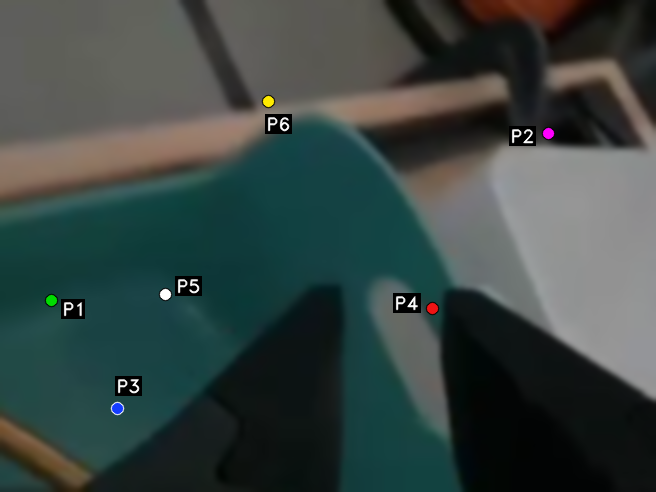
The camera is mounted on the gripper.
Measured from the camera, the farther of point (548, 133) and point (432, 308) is point (548, 133).
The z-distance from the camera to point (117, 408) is 23.3 cm.
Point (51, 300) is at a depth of 22.3 cm.
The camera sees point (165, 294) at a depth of 25.4 cm.
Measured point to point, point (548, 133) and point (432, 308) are 29.1 cm apart.
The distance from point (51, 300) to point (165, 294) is 3.9 cm.
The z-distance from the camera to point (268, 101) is 172.3 cm.
